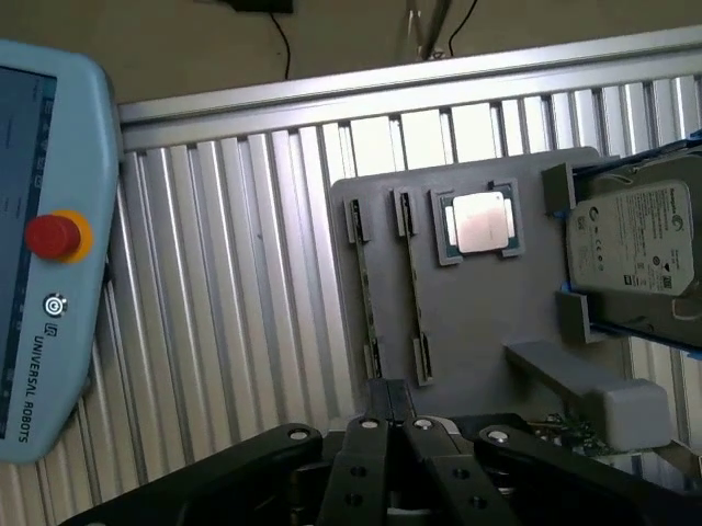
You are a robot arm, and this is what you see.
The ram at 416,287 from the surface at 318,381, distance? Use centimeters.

10.8 centimetres

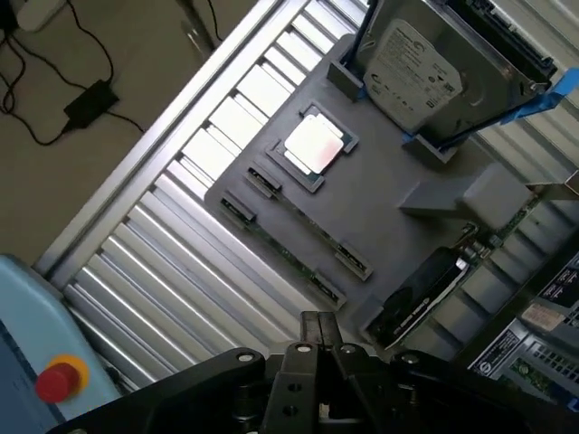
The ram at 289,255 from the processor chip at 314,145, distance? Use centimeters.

10.3 centimetres

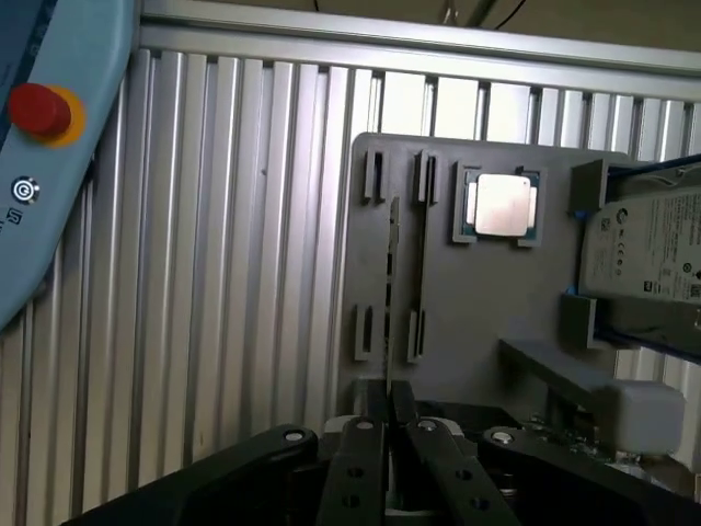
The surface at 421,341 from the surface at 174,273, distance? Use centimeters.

18.3 centimetres

